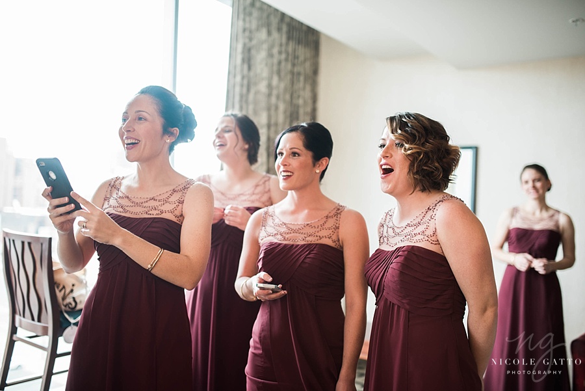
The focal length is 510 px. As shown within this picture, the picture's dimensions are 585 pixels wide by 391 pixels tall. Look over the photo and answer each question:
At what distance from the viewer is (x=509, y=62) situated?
17.2 feet

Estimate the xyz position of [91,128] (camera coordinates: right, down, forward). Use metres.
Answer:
(-1.64, -0.55, 4.20)

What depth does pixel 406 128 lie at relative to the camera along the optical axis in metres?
1.91

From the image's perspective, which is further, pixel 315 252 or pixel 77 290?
pixel 77 290

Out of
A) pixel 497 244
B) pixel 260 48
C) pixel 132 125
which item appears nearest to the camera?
pixel 132 125

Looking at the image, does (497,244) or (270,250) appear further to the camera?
(497,244)

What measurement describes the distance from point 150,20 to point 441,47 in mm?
2700

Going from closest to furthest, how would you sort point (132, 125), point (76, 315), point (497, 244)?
point (132, 125) < point (76, 315) < point (497, 244)

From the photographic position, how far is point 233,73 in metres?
5.40

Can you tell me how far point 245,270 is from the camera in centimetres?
239

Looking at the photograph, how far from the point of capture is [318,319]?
2164 mm

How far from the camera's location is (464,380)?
1765 millimetres

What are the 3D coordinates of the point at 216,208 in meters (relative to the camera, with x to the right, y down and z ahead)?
(-0.45, 0.08, 3.03)

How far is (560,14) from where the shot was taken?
3.71m

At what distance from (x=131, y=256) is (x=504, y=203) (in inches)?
177

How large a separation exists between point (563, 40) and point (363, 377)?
3318mm

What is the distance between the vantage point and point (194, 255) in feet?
6.39

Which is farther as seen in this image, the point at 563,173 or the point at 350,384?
the point at 563,173

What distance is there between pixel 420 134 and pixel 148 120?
3.49 ft

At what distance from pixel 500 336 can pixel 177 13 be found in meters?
3.99

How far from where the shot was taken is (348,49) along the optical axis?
21.2 feet

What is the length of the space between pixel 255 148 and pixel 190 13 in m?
2.35

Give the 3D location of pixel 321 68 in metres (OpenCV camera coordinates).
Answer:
(0.38, -1.65, 6.71)
